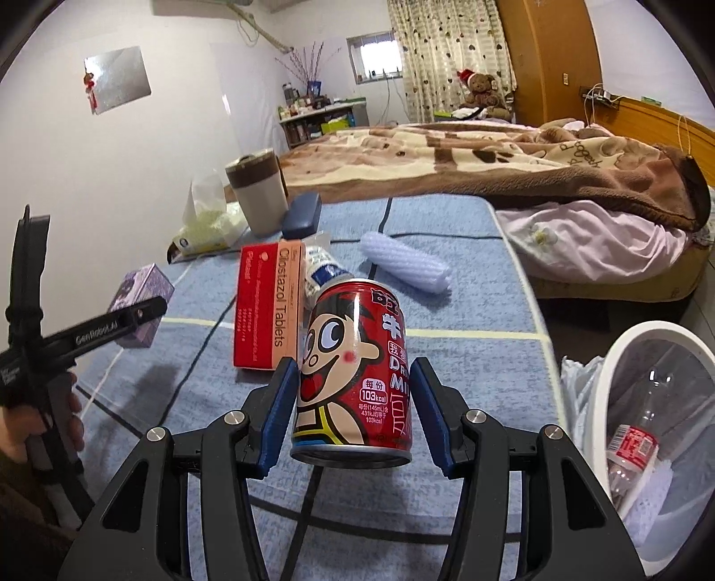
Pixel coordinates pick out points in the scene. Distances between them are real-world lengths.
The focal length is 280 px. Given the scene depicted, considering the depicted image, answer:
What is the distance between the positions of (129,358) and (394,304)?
0.350 m

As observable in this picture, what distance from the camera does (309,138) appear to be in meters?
2.211

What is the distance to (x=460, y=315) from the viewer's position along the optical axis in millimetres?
222

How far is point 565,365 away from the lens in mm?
192

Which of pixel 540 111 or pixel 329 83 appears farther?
pixel 329 83

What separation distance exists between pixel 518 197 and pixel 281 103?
2510 millimetres

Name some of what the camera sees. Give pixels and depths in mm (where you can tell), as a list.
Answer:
- red tablet box (267,308): 220 mm
- red drink can (352,371): 101 mm
- clear plastic bottle (634,442)
- crumpled white-and-blue wrapper (322,267): 241 mm
- ribbed lavender roll (404,264): 258 mm

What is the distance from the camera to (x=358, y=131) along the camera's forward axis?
138.0 centimetres

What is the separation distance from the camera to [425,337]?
0.702 ft

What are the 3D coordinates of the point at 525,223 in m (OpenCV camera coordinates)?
(0.340, -0.142, 0.444)

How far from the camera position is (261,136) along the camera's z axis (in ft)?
6.291

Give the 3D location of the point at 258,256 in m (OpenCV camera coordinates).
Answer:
(-0.082, -0.035, 0.233)

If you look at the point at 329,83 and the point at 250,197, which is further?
the point at 329,83

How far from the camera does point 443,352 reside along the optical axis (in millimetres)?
200

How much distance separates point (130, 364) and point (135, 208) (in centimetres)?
124.9

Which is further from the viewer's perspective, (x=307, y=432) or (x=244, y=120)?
(x=244, y=120)

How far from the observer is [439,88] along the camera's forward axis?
1.880 m

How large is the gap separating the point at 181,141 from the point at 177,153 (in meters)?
0.093
